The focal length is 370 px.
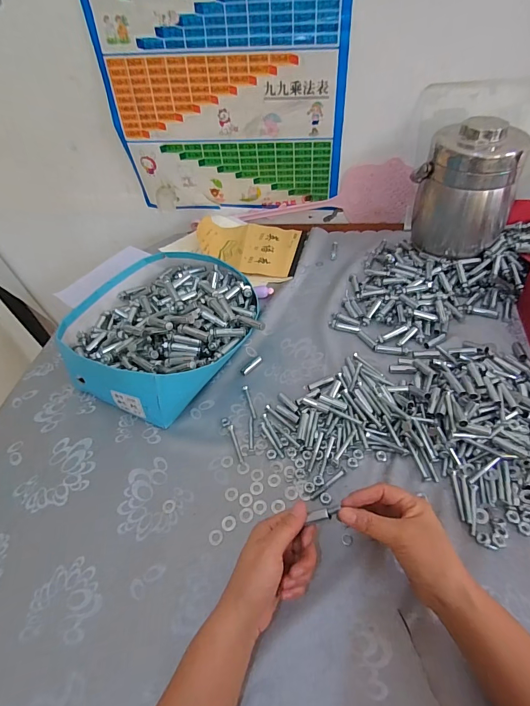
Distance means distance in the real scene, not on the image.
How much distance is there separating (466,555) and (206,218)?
78.8cm

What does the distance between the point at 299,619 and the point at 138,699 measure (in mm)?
158

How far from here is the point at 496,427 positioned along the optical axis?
45.6cm

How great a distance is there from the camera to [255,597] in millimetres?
321

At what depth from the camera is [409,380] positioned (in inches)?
20.98

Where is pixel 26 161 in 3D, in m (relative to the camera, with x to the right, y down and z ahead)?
(-0.577, -0.467, 0.916)

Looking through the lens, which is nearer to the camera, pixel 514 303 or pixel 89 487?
pixel 89 487

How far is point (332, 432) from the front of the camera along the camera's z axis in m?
0.486

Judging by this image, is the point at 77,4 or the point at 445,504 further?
the point at 77,4

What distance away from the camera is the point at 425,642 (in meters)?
0.339

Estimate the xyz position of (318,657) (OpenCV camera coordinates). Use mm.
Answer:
(51, 283, 344)

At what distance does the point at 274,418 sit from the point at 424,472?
20.1 cm

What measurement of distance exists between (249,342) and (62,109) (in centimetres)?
67.7

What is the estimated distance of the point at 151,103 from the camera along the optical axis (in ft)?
2.411

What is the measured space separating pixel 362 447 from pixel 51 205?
0.998m

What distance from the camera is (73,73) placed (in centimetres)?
74.6

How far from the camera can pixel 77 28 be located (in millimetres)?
680

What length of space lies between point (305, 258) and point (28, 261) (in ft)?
2.868

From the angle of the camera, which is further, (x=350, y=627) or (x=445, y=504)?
(x=445, y=504)

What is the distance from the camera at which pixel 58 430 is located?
0.551m

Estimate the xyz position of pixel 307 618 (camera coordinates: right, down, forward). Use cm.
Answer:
(4.2, 26.0, 36.3)

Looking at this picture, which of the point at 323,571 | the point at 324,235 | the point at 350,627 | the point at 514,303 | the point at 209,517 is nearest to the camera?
the point at 350,627

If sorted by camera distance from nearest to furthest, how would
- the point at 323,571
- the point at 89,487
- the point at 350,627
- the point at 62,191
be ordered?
the point at 350,627
the point at 323,571
the point at 89,487
the point at 62,191
